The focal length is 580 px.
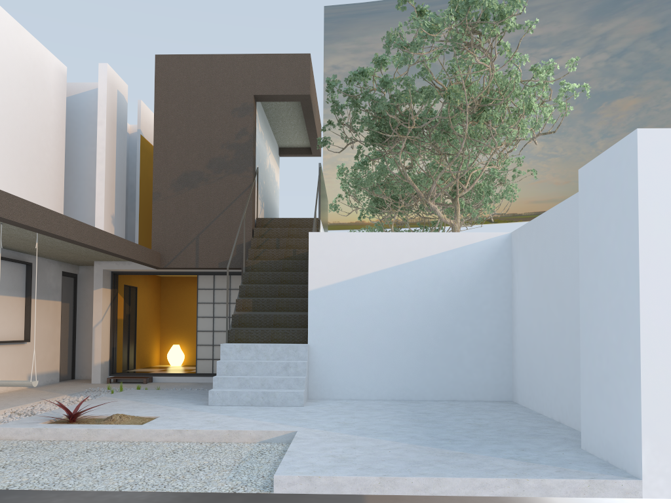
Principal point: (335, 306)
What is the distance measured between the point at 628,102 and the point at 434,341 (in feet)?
50.7

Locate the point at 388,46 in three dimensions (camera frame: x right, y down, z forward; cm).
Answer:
(66, -326, 725)

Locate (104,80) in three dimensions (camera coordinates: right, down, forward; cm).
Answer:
(-419, -410, 1050)

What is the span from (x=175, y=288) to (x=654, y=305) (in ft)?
37.4

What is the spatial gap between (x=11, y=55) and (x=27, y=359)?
15.7 feet

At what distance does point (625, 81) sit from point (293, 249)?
15.2m

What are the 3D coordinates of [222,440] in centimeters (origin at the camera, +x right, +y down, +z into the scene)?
(-104, 124, 535)

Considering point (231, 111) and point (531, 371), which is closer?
point (531, 371)

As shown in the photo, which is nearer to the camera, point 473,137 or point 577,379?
point 577,379

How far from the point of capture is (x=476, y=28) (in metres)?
7.84

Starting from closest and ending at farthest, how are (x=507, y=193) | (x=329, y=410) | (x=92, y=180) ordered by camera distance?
1. (x=329, y=410)
2. (x=92, y=180)
3. (x=507, y=193)

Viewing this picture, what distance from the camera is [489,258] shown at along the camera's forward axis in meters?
7.74

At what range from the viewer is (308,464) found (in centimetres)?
400

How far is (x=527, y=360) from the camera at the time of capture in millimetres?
6992

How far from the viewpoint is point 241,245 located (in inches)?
393

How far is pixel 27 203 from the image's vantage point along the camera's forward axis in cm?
593

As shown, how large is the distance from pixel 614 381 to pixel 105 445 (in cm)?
421

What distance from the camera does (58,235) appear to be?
6.56 metres

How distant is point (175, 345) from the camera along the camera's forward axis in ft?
43.2

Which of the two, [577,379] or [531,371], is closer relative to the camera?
[577,379]

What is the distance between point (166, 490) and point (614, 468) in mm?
3000

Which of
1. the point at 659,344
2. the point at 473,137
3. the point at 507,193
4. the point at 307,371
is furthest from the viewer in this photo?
the point at 507,193

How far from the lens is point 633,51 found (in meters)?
18.7
